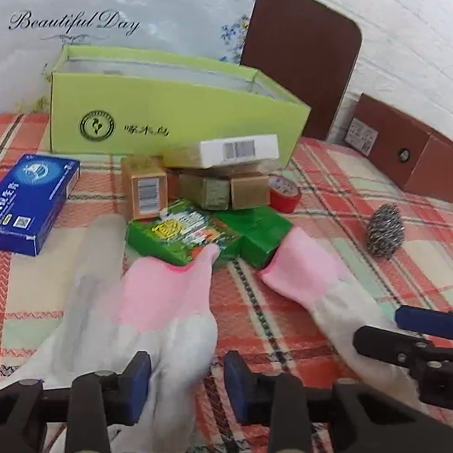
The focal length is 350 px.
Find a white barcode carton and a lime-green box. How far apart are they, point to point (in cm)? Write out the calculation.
White barcode carton: at (256, 147), depth: about 25.0 cm
Lime-green box: at (135, 101), depth: about 30.2 cm
Gap in the image plane: about 12.5 cm
Depth gap = 30.2 - 25.0 = 5.2 cm
Distance = sqrt(gap in the image plane^2 + depth gap^2) = sqrt(12.5^2 + 5.2^2) = 13.5 cm
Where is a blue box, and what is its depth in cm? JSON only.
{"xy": [19, 213], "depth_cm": 22.2}
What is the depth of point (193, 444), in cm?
15.4
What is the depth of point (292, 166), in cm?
42.3
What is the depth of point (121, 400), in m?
0.09
